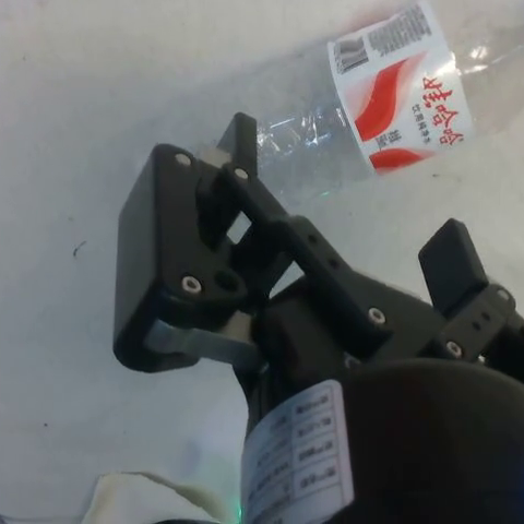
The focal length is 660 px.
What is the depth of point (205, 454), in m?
0.596
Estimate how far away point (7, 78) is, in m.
0.341
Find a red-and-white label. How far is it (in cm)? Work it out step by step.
Pixel: (395, 71)
Edge pixels: (375, 25), (429, 156)
Apparent span = √((429 - 375)² + (156 - 25)²) = 142 px
Real span ≈ 6.3 cm
Depth = focal length × real span / apparent span = 660 × 6.3 / 142 = 29.3 cm
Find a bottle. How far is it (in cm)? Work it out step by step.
Pixel: (383, 98)
Edge pixels: (369, 26), (421, 158)
Apparent span = √((421 - 369)² + (158 - 26)²) = 142 px
Real span ≈ 6.5 cm
Depth = focal length × real span / apparent span = 660 × 6.5 / 142 = 30.2 cm
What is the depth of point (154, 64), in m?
0.336
